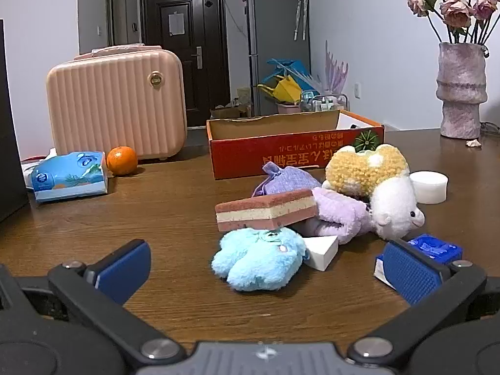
Question: With x increasing rightward, is the step dx from the image centre to the blue tissue pack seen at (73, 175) positive?
Options: yes | no
Answer: no

Question: Using a heat-style depth colormap where near is light and far is dark, would the blue tissue pack or the blue plush be the darker patch? Answer the blue plush or the blue tissue pack.
Options: the blue tissue pack | the blue plush
Answer: the blue tissue pack

Question: Shove the blue tissue pack toward the blue plush: does it go left or right in this picture?
Options: right | left
Answer: right

Question: Going from the bottom of the image toward the top, which do you get to later: the blue tissue pack or the blue plush?
Options: the blue tissue pack | the blue plush
Answer: the blue tissue pack

